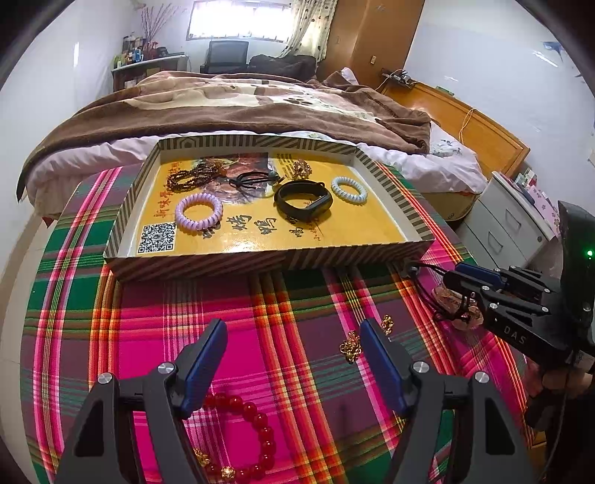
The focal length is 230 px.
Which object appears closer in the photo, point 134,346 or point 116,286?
point 134,346

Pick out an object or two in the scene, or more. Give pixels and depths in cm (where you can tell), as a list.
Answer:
- gold chain [352, 346]
- plaid worktop [298, 298]: 18.7 cm

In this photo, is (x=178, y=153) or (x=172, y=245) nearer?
(x=172, y=245)

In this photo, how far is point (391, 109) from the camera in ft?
3.724

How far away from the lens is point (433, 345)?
7.02 inches

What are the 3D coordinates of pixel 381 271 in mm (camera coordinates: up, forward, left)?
(-11, 226, -90)

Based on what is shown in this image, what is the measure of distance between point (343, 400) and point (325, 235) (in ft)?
0.523

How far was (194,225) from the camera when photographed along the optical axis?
200mm

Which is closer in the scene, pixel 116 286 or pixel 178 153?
pixel 116 286

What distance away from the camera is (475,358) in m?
0.174

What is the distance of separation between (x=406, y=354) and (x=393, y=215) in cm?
24.9

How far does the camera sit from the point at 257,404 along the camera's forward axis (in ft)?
0.419

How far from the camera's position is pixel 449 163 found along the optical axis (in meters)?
0.788

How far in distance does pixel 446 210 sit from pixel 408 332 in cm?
90.3

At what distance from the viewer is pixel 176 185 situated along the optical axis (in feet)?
0.785

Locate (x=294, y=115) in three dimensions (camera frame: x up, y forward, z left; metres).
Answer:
(0.515, 0.701, 0.000)

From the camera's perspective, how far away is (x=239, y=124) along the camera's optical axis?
518 millimetres

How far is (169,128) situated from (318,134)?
40.5 cm
